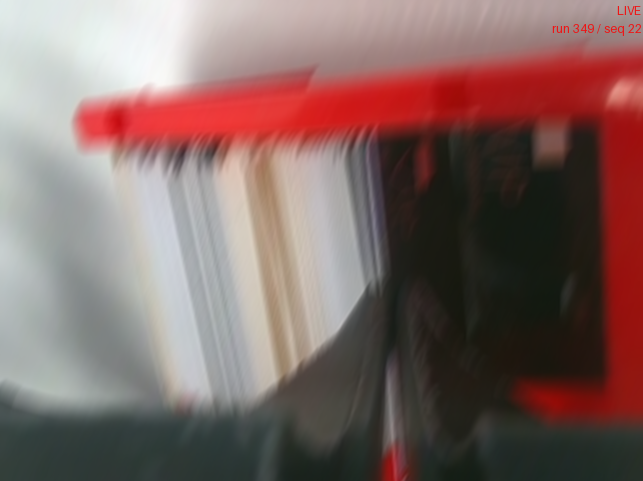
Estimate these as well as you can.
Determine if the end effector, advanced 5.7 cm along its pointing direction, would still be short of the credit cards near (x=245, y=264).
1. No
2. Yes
1. No
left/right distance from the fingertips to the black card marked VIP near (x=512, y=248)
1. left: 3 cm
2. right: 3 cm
2. right: 3 cm
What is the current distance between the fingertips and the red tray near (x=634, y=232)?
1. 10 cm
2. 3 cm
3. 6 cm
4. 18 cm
3. 6 cm
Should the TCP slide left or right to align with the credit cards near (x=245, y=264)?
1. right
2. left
2. left
